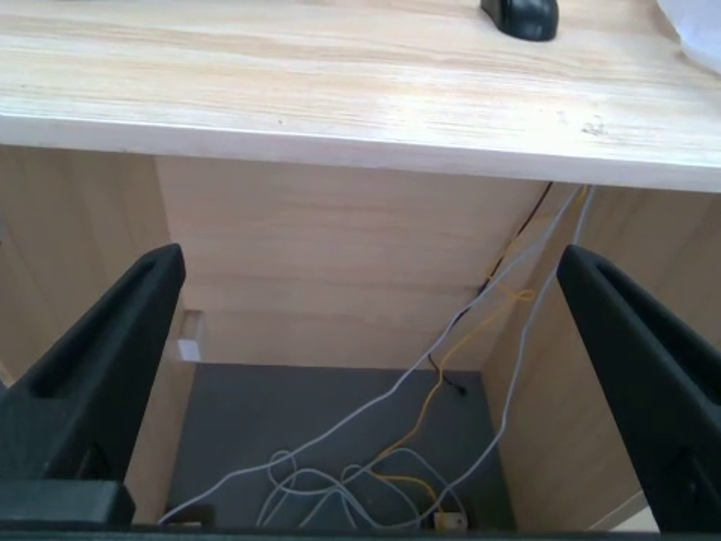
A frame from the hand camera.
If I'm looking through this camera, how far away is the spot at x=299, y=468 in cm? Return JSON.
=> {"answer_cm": 107.8}
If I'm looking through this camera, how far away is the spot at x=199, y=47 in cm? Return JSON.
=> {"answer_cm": 33.6}
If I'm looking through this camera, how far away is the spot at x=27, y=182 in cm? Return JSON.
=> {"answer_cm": 44.3}
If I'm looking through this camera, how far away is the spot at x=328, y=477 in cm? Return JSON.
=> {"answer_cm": 107.0}
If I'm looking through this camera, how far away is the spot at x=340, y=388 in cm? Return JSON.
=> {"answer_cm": 121.5}
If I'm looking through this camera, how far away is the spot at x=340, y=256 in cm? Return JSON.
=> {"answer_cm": 97.2}
